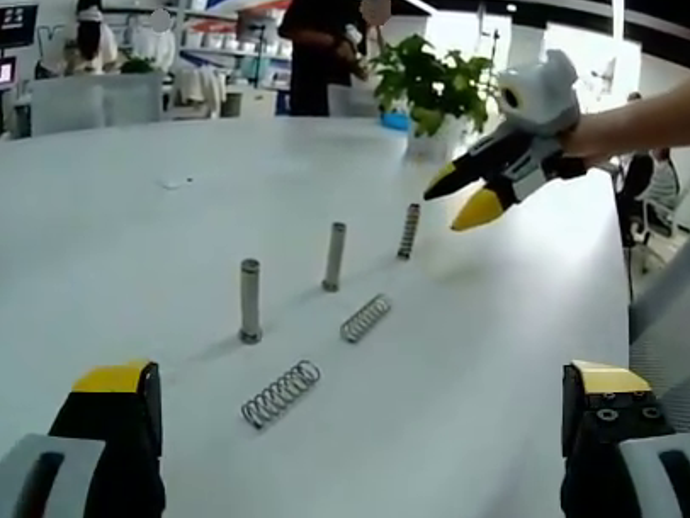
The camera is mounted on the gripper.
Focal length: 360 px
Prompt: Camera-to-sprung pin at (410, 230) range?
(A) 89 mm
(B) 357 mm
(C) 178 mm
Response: B

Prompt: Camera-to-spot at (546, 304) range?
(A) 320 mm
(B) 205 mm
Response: A

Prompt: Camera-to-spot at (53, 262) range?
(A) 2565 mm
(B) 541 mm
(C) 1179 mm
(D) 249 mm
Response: D

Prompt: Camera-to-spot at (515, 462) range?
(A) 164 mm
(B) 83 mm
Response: A

